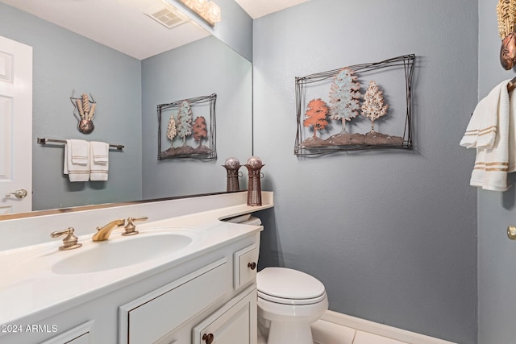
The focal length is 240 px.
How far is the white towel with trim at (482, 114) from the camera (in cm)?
91.9
